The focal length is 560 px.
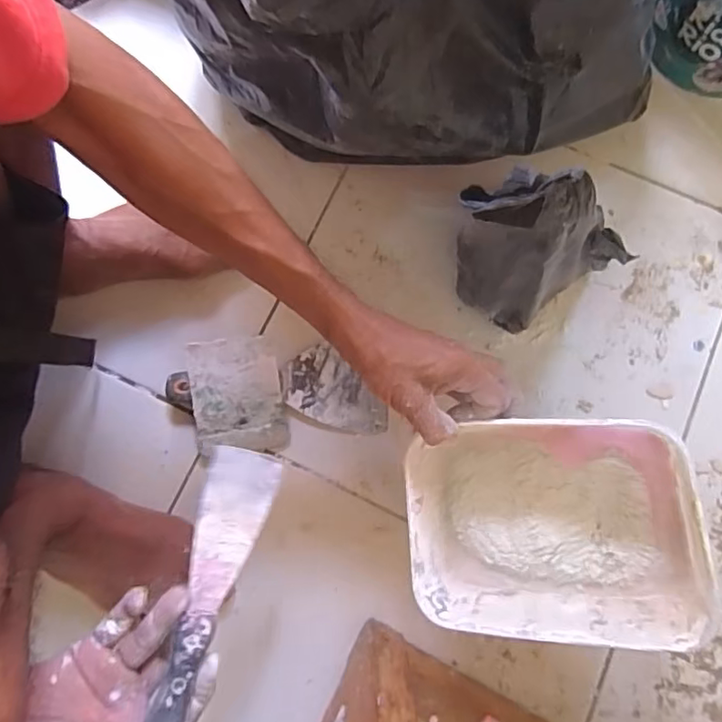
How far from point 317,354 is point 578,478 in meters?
0.251

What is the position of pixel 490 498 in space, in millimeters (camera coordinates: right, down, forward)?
(106, 107, 468)

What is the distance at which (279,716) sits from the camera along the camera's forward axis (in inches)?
20.85

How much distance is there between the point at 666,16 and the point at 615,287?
11.32 inches

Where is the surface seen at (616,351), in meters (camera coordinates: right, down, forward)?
(0.249, -0.012, 0.535)

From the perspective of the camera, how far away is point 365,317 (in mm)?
389

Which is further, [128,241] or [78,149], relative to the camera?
[128,241]

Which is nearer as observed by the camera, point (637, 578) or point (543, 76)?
point (543, 76)

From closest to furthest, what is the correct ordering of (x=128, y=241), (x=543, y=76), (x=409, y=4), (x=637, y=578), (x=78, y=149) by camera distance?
(x=78, y=149) → (x=409, y=4) → (x=543, y=76) → (x=637, y=578) → (x=128, y=241)

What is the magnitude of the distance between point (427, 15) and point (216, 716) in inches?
23.23

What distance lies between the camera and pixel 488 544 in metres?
0.468

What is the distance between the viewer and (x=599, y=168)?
1.774ft

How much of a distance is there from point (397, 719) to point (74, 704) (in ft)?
0.678

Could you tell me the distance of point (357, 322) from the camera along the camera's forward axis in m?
0.385

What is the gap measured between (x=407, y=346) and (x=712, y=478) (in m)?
0.340

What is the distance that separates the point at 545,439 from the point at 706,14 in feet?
1.348

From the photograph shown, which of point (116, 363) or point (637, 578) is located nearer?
point (637, 578)

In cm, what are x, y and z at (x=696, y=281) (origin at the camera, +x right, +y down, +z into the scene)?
(33.4, -8.0, 53.4)

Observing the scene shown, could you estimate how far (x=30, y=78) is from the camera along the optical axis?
249mm

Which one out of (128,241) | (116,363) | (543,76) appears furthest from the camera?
(116,363)

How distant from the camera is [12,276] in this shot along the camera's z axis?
37.4 cm

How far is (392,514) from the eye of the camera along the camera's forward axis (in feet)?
1.745

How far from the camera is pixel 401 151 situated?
459 mm
